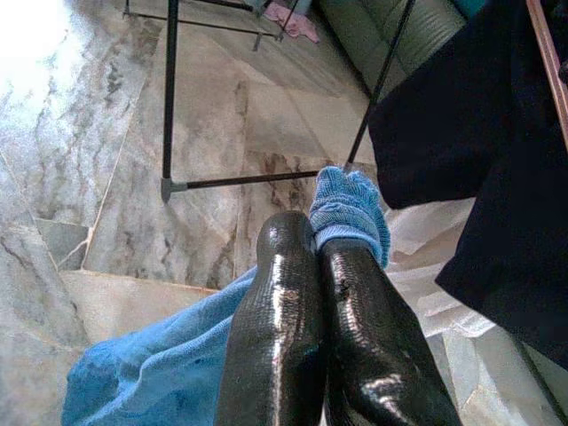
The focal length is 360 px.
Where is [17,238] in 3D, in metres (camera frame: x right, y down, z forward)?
(-0.514, 0.051, 0.678)

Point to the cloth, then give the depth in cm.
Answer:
(351, 209), 9.3 cm

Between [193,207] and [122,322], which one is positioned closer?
[122,322]

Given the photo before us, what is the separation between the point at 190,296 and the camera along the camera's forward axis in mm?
757

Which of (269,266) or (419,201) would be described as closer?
(269,266)

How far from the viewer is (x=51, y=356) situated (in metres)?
0.608

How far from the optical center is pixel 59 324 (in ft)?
2.085

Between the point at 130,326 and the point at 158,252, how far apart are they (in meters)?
0.163

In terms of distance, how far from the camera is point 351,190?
99mm

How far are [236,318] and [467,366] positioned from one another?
114.1 cm

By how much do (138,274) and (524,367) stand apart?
1.151 metres

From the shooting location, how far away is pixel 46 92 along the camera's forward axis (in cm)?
85.8

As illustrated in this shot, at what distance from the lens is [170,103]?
27.81 inches

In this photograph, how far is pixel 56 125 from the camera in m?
0.827

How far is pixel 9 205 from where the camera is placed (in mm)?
700

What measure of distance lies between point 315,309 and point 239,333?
1.4 cm

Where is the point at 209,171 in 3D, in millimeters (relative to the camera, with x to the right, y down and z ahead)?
(-201, -105, 940)

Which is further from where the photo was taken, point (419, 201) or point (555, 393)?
point (555, 393)
